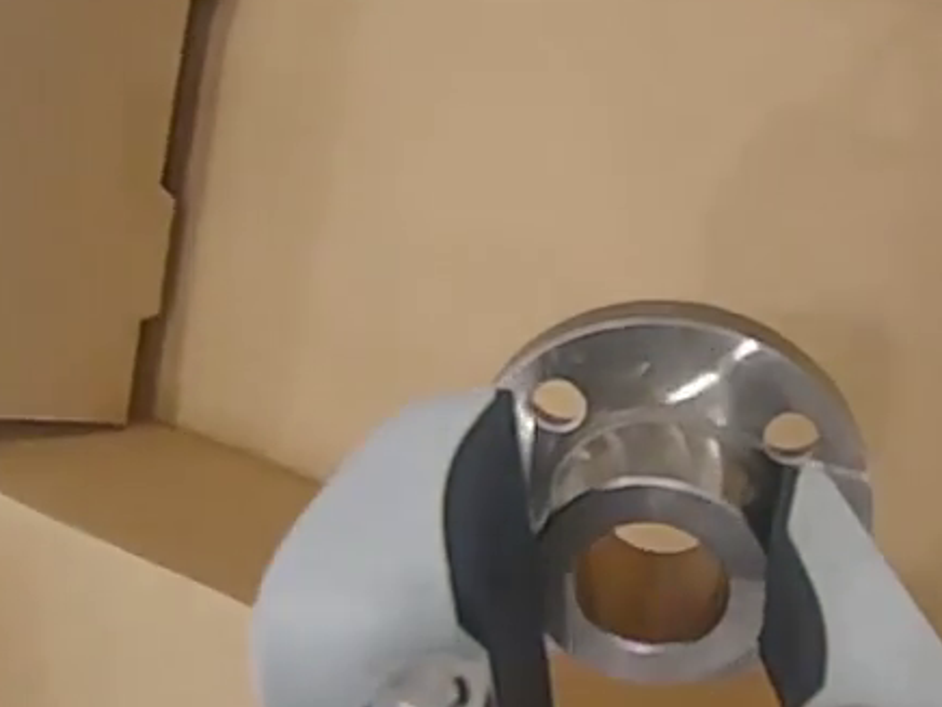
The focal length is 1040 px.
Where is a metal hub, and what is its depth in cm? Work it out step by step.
Pixel: (660, 418)
Edge pixels: (661, 305), (731, 673)
Span in pixels = √((731 − 661)² + (673 − 305)²) = 375 px
Actual span ≈ 4.9 cm
Depth = focal length × actual span ÷ span in pixels = 1040 × 4.9 ÷ 375 = 13.6 cm
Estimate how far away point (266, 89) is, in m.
0.287
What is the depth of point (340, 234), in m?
0.285
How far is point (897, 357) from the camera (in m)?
0.237
